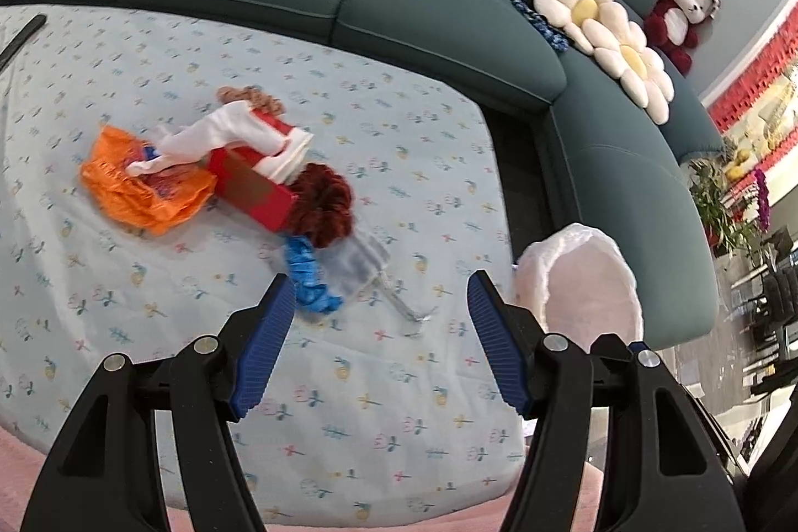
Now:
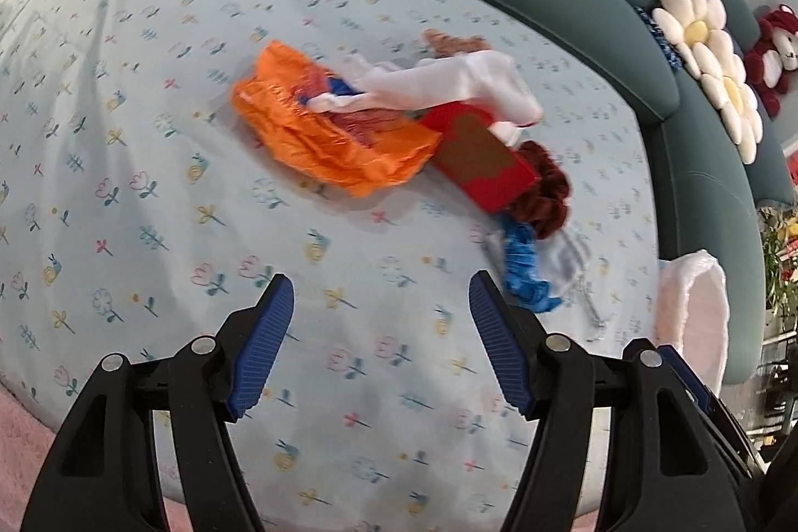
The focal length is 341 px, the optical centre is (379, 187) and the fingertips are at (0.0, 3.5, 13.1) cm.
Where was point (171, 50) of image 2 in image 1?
[48, 142]
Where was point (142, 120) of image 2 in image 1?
[33, 199]
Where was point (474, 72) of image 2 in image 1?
[219, 124]
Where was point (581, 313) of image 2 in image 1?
[392, 310]
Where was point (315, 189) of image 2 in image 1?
[137, 233]
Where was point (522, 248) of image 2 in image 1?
[298, 257]
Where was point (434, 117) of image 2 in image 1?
[214, 163]
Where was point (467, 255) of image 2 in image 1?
[254, 269]
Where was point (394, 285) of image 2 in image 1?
[193, 297]
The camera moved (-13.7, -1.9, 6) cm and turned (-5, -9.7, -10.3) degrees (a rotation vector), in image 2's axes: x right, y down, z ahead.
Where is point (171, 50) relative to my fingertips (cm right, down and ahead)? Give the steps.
Same point in image 1: (48, 142)
Lens distortion: too large to triangulate
Depth by eye ≈ 24.1 cm
Right of the camera ≈ -18.3 cm
Down from the camera ≈ -12.0 cm
From the fingertips = (right, down, depth) − fingertips = (-18.3, -12.0, 24.1) − (0.0, 3.5, 13.1) = (-18.3, -15.5, 11.0) cm
Between the fingers? no
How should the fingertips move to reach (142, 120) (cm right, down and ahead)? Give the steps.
Same point in image 1: (33, 199)
Lens distortion: too large to triangulate
Depth by eye ≈ 21.1 cm
Right of the camera ≈ -18.1 cm
Down from the camera ≈ -5.1 cm
From the fingertips = (right, down, depth) − fingertips = (-18.1, -5.1, 21.1) − (0.0, 3.5, 13.1) = (-18.1, -8.6, 8.0) cm
Between the fingers? no
